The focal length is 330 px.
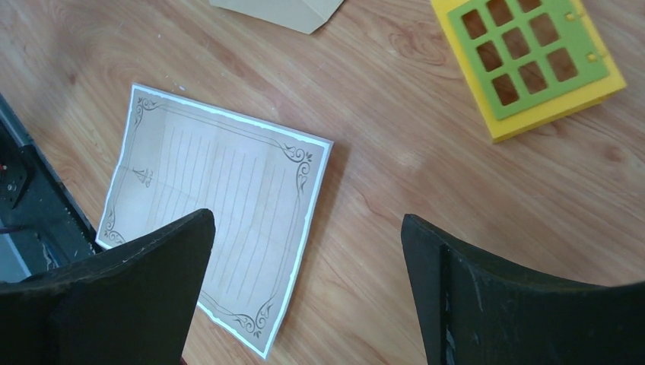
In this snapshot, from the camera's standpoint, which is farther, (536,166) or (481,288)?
(536,166)

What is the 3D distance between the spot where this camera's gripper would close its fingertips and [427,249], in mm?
57

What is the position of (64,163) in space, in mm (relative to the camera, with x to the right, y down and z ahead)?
(-334, -23, 423)

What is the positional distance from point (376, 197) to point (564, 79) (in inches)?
5.28

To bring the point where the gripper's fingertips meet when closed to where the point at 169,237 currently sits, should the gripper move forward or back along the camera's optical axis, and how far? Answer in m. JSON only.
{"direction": "back", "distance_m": 0.041}

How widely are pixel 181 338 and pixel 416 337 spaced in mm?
178

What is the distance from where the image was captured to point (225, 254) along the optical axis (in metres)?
0.31

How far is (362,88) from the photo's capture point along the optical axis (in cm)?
25.4

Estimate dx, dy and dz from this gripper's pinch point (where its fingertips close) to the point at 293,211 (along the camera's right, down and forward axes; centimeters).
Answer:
(-1.5, 0.7, 11.9)

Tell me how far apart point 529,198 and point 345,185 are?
12.5cm

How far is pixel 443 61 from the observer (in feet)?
0.75

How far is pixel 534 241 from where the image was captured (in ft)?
0.67

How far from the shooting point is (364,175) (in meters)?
0.25

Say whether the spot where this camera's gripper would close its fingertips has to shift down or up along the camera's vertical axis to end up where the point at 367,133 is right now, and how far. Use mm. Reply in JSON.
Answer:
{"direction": "up", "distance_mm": 54}

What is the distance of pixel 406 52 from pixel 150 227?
1.005 ft

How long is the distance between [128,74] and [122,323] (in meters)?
0.37

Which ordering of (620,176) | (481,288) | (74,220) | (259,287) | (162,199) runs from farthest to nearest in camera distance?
(74,220)
(162,199)
(259,287)
(620,176)
(481,288)

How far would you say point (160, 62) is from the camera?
1.145 ft

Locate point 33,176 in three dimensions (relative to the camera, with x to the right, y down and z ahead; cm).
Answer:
(-40.0, -0.5, 45.2)

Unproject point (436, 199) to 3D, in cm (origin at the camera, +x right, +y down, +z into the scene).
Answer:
(8.3, 1.3, 23.0)

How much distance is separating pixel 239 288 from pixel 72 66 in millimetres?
370

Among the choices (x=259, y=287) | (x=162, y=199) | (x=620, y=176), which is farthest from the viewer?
(x=162, y=199)

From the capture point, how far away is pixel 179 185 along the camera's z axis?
0.34 m

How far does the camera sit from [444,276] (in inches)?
3.80

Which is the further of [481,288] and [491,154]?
[491,154]

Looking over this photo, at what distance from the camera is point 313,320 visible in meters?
0.27

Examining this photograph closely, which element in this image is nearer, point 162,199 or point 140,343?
point 140,343
